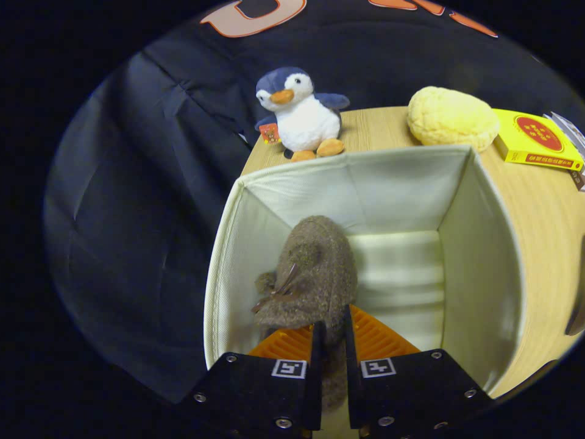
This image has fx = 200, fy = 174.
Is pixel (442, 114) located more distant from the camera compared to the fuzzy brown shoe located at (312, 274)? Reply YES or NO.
YES
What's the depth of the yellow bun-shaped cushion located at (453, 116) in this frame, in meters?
0.180 m
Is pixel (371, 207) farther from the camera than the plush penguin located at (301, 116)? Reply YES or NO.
NO
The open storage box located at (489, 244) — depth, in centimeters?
8.1 cm
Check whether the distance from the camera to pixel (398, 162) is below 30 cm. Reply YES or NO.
YES
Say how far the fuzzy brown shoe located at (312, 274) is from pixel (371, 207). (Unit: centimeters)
9.3 cm
